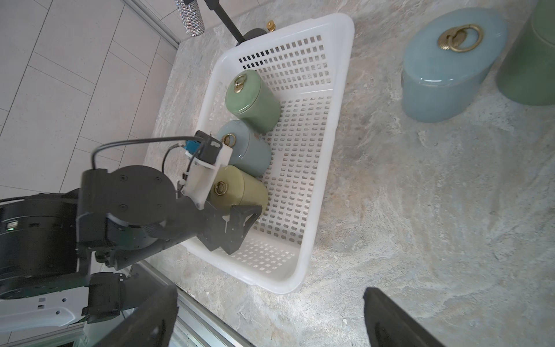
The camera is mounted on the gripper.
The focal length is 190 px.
[request] Moving a pointer rightward across the image, is the green canister at (251, 101) reached after the blue canister at (451, 53)?
[reply] No
[request] In photo terms, if a rope tied to the blue canister at (451, 53) is pulled leftwards, does the blue canister at (451, 53) move away from the centre or toward the centre?
[reply] Toward the centre
[request] To get the green canister at (251, 101) sharp after focusing on the blue canister at (451, 53), would the focus have to move closer in?
[reply] No
